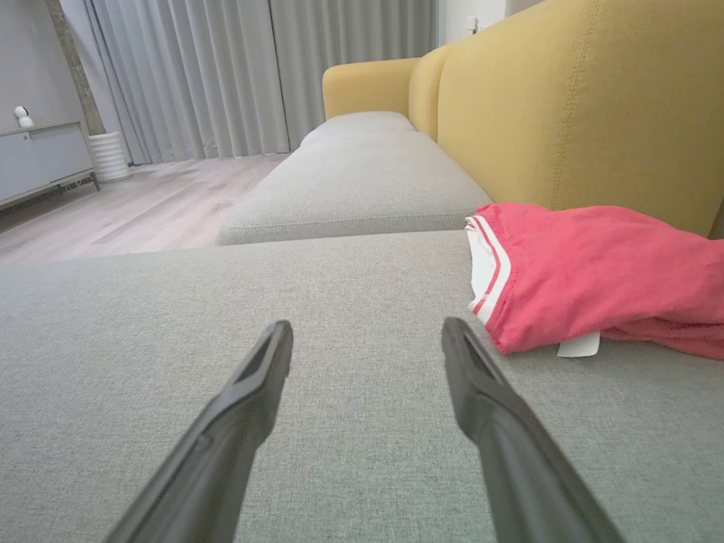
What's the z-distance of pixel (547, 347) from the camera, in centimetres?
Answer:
Around 25.3 cm.
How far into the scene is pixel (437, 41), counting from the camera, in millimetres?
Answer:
Roughly 3110 mm.
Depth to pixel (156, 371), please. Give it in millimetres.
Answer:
Somewhere near 257 mm.
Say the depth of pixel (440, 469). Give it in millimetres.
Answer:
About 184 mm from the camera.
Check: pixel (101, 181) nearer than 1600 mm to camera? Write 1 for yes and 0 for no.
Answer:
0
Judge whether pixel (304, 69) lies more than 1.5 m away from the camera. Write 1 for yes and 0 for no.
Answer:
1
